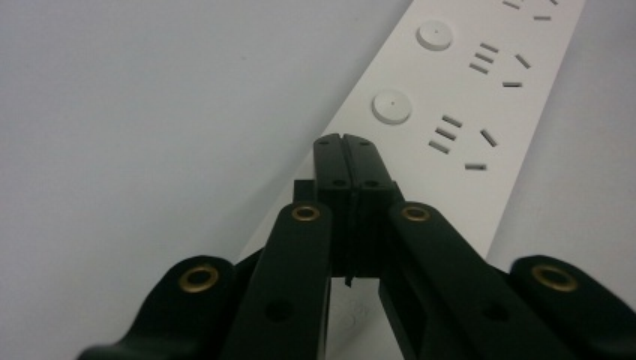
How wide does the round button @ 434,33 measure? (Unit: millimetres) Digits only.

15

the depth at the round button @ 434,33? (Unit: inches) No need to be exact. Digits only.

5

